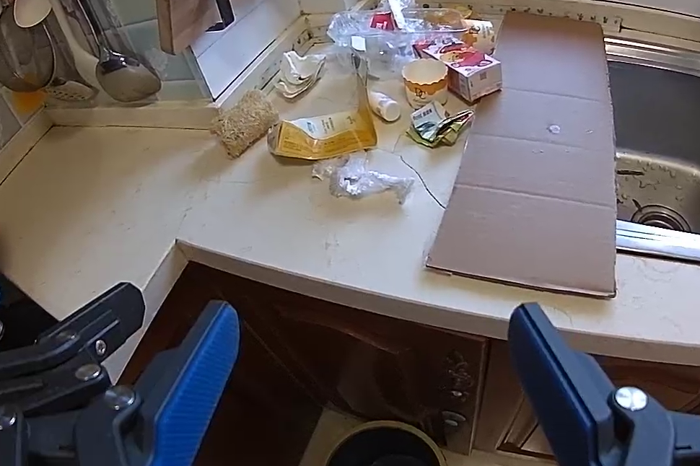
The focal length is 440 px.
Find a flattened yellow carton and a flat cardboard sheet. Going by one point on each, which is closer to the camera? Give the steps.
Flattened yellow carton: at (327, 135), depth ≈ 50.8 cm
Flat cardboard sheet: at (540, 155), depth ≈ 43.4 cm
Compare the depths: 43.4 < 50.8
Answer: flat cardboard sheet
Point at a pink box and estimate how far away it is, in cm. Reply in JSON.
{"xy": [475, 73], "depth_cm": 49.2}
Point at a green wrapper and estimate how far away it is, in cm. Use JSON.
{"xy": [434, 128], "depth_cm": 49.9}
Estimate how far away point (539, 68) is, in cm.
54.3
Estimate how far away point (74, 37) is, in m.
0.486
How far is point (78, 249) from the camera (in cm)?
46.9
